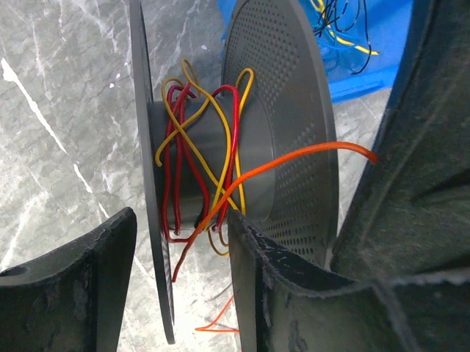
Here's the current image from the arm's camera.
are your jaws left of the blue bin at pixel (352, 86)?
Yep.
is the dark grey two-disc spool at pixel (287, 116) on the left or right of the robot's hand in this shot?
Right.
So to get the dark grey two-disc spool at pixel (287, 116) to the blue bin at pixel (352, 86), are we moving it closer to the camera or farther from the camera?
Farther.
